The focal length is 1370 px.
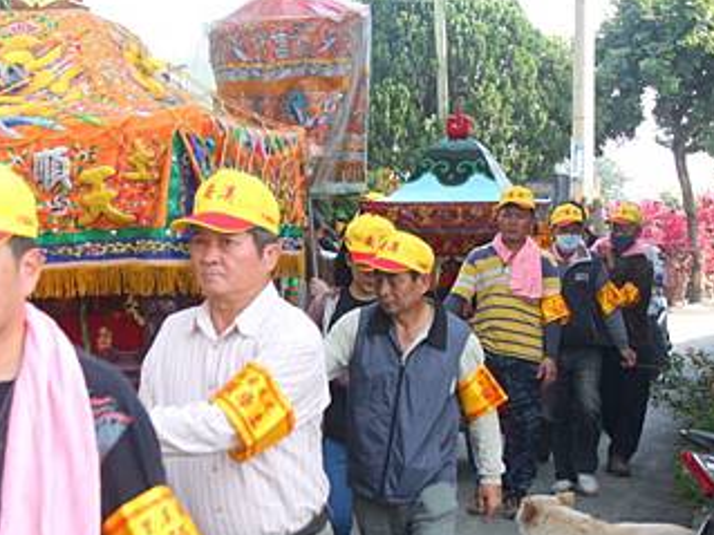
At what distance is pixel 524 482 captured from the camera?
27.4ft

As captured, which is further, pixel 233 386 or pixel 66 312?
pixel 66 312

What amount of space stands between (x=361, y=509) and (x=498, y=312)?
319cm

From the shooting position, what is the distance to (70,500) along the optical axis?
2259 millimetres

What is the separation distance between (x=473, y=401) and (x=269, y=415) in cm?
187

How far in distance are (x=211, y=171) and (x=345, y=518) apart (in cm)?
171

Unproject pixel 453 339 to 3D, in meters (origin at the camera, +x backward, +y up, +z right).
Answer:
(-5.03, -0.26, 0.35)

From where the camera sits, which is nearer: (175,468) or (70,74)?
(175,468)

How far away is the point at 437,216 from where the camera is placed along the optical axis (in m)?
10.2

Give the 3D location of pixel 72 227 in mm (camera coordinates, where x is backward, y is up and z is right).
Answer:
(-4380, 129, -914)

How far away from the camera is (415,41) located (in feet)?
119

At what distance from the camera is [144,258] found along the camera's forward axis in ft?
14.2

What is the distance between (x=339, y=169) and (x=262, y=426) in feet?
18.8

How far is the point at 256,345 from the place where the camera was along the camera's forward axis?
11.6ft

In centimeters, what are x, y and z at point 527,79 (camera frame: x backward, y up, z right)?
(-3662, 498, 451)

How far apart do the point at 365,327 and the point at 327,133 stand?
152 inches

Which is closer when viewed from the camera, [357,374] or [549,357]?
[357,374]

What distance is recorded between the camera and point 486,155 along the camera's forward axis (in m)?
10.9

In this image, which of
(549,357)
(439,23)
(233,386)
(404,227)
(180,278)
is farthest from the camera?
(439,23)

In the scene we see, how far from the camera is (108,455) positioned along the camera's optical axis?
237 cm

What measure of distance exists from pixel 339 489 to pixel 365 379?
0.67 meters

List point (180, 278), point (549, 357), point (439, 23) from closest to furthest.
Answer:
point (180, 278) < point (549, 357) < point (439, 23)

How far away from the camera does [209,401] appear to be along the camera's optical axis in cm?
333
